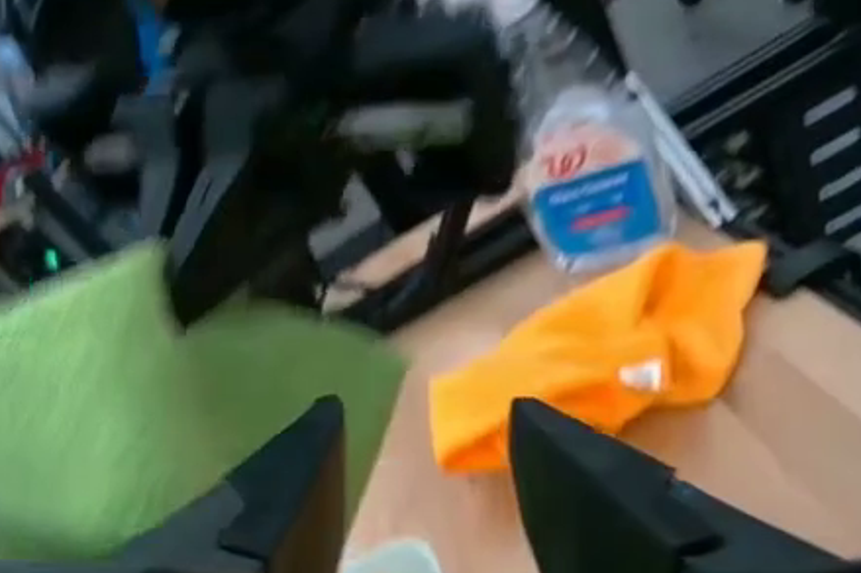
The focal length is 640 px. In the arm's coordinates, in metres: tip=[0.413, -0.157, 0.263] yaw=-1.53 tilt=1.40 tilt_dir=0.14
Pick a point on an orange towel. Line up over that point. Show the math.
Orange towel: at (630, 346)
Spot straight below the gripper: below the image
Offset right in the image ~ 0.054 m
Offset up in the image ~ 0.262 m
Image right, in the arm's axes = (cos(yaw), sin(yaw)) = (cos(-1.53), sin(-1.53)) = (0.041, -0.999)
Image up, in the arm's axes = (-sin(yaw), cos(yaw)) = (0.999, 0.041)
Move = offset right * image right + offset up * image up = 0.054 * (0.041, -0.999) + 0.262 * (0.999, 0.041) = (0.264, -0.043) m
Goal = tip + move = (0.413, -0.157) + (0.264, -0.043) = (0.677, -0.200) m
Distance to move = sqrt(0.264**2 + (-0.043)**2) = 0.267 m
Already lined up (within 0.02 m)? 0.267 >= 0.02, so no
